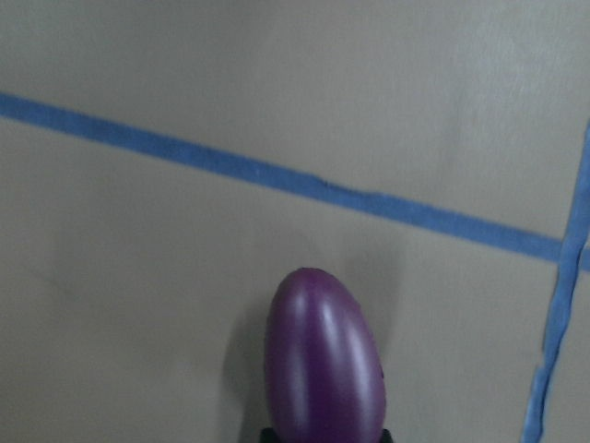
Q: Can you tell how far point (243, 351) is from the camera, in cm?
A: It's about 18 cm away.
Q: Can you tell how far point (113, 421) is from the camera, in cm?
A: It's about 18 cm away.
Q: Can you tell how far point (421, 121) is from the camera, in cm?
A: It's about 18 cm away.
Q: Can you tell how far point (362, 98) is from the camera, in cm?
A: It's about 18 cm away.
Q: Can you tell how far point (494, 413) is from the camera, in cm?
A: It's about 18 cm away.
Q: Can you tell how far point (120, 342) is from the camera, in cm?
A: It's about 18 cm away.
